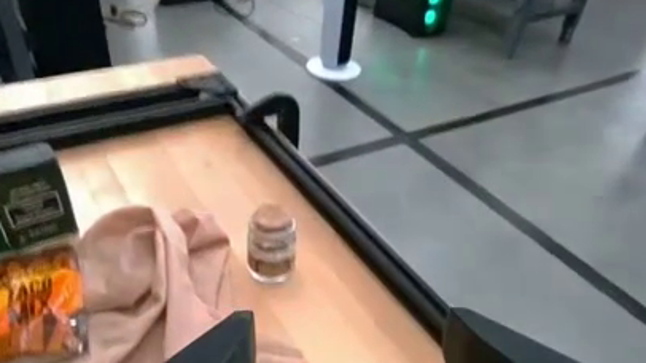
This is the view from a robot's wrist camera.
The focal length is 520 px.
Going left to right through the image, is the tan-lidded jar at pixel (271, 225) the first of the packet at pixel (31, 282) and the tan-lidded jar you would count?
No.

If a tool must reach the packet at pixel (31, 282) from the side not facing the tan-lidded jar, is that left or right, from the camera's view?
Left.

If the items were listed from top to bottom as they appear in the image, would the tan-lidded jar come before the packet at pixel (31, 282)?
Yes.

